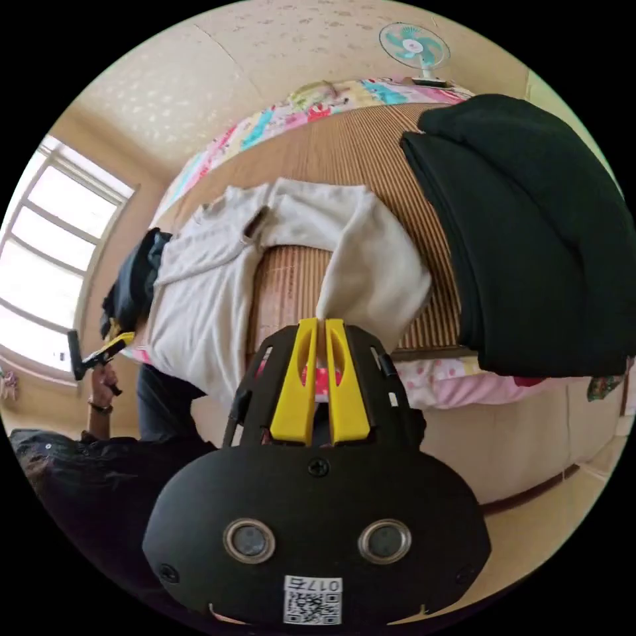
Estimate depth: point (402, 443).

5.4 centimeters.

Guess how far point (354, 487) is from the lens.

3.8 centimeters.

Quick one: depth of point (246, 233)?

31.1 centimeters.

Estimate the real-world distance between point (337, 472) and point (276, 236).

32.6 centimeters.

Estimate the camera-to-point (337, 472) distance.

4.2 centimeters.

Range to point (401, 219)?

23.4 centimeters.

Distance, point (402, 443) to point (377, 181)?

37.3 centimeters.

